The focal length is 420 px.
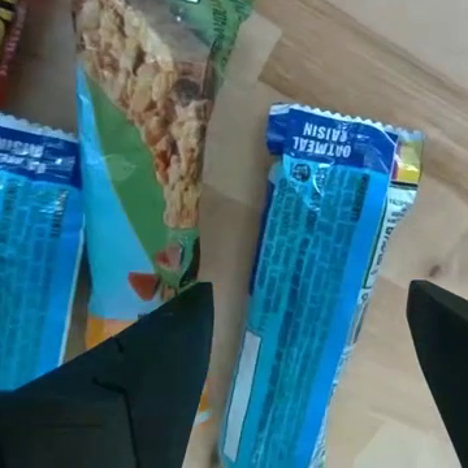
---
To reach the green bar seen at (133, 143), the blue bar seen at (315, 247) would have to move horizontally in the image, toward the left.
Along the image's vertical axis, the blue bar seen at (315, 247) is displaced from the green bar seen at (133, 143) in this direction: down.
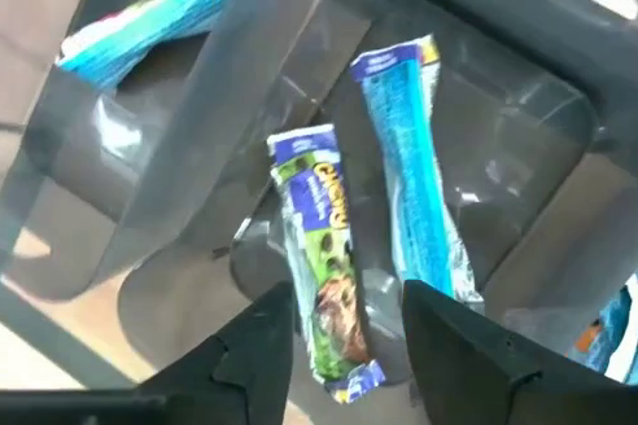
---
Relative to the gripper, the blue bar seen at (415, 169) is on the right.
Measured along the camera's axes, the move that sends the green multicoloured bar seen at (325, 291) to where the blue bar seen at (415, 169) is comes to 38mm right, 55mm up and 14mm back.
